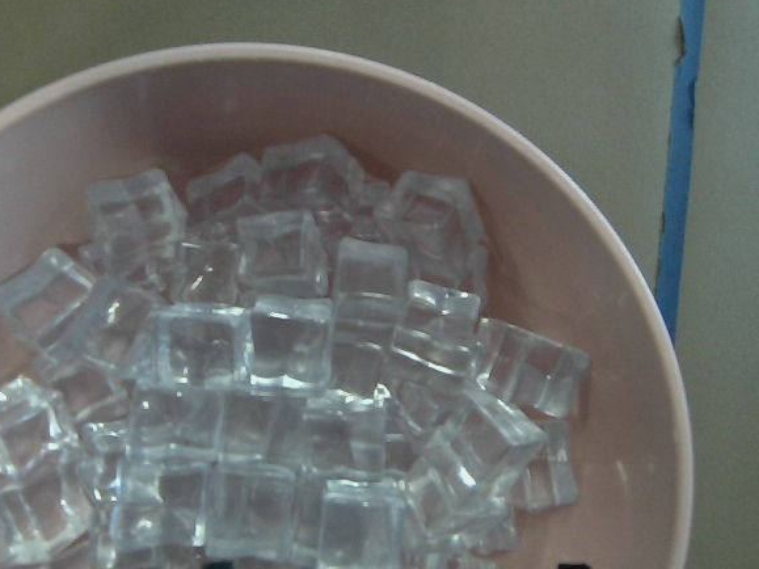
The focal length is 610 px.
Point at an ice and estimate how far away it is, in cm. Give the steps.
Pixel: (20, 424)
Endpoints: (0, 387), (37, 462)
Size in pixels = √((37 - 0)² + (462 - 387)²) = 84 px
Physical size ≈ 2.5 cm
Depth = focal length · physical size / size in pixels = 610 · 2.5 / 84 = 18.2 cm
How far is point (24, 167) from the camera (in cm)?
14.4
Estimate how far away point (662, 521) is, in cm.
14.5
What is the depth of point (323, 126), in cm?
16.6
